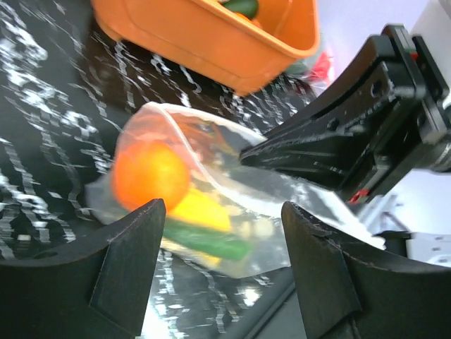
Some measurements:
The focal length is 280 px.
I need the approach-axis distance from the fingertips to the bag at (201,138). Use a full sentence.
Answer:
For the fingertips to be even with the bag at (201,138), the arm must advance 2.8in.
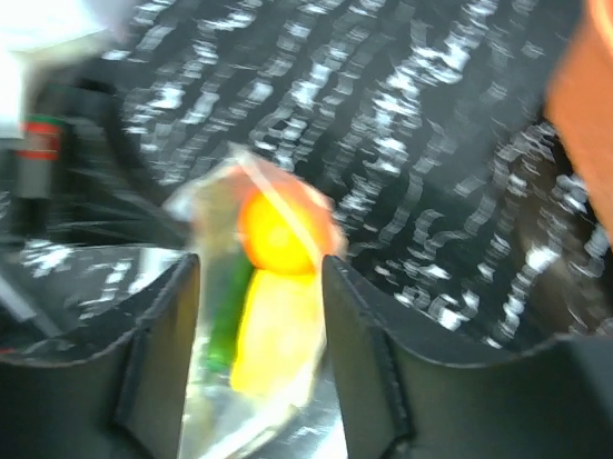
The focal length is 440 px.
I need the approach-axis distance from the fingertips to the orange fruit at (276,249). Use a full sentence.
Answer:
For the fingertips to be even with the orange fruit at (276,249), the arm must advance 4.3in.
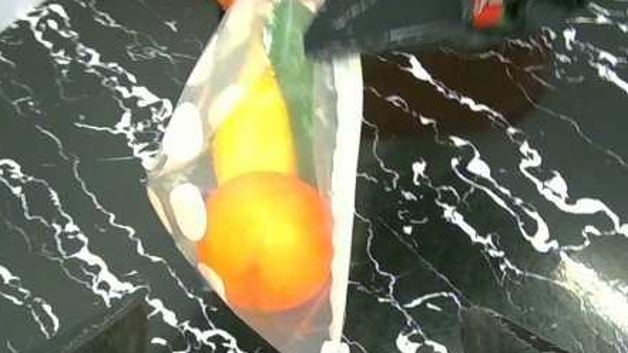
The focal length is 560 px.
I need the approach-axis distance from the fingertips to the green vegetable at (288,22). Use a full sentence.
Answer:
For the fingertips to be even with the green vegetable at (288,22), the arm must advance 6.1in.
